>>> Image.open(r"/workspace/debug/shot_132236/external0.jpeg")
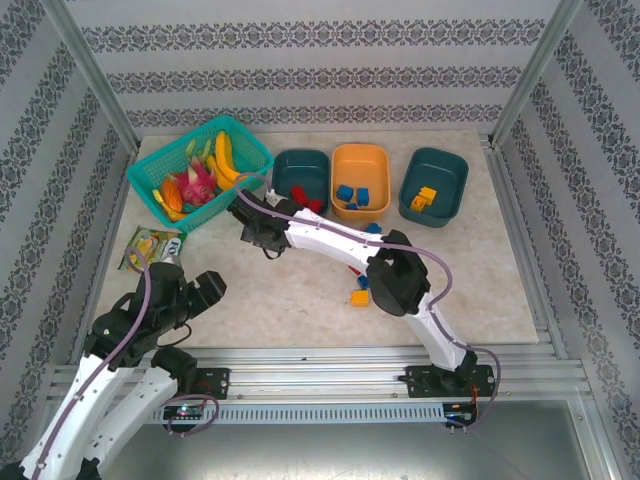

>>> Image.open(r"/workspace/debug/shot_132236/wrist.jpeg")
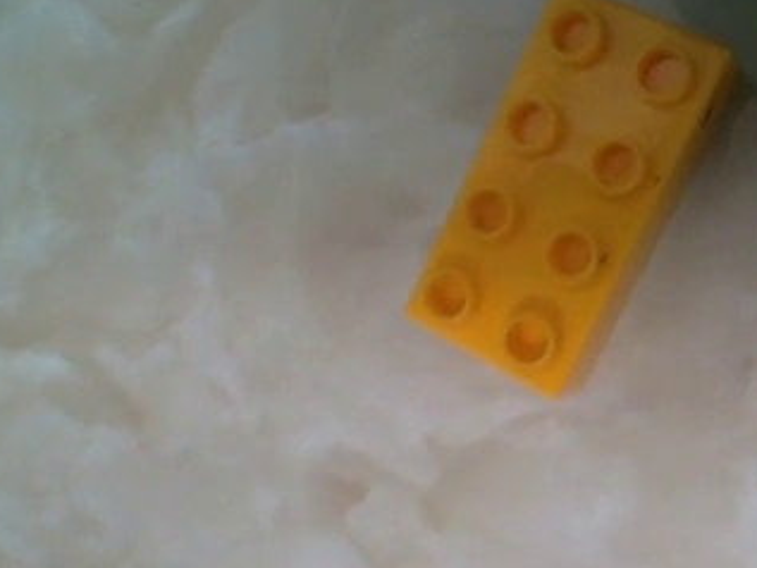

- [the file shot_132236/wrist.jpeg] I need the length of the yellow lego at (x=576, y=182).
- 0.063 m
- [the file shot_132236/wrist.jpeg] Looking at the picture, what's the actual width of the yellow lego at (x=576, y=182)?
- 0.033 m
